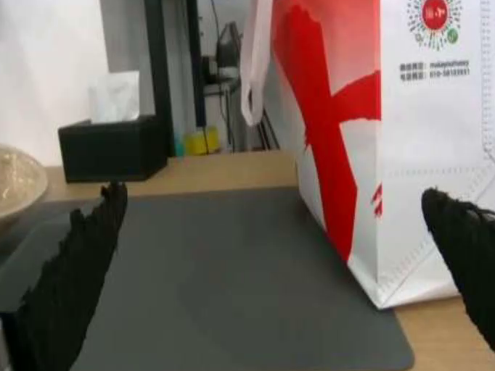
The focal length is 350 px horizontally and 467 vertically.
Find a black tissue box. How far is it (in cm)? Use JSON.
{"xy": [126, 151], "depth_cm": 75.2}
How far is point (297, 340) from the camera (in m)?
0.319
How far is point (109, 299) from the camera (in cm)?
39.5
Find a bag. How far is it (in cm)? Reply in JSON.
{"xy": [433, 53], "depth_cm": 29.3}
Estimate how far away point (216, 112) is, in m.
1.989
